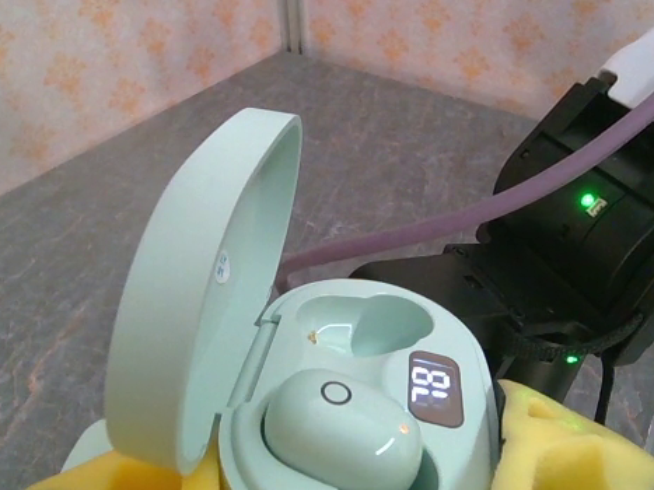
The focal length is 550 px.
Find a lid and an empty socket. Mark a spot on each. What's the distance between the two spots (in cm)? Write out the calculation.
Lid: at (200, 291), depth ≈ 5.2 cm
Empty socket: at (362, 319), depth ≈ 10.5 cm
Gap in the image plane ≈ 2.1 cm
Depth gap = 10.5 - 5.2 = 5.3 cm
Distance = sqrt(gap in the image plane^2 + depth gap^2) = sqrt(2.1^2 + 5.3^2) = 5.7 cm
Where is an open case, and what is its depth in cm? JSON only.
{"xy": [467, 480], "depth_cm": 7.1}
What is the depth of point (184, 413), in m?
0.058
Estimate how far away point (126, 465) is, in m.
0.069
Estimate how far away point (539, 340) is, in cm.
20.3
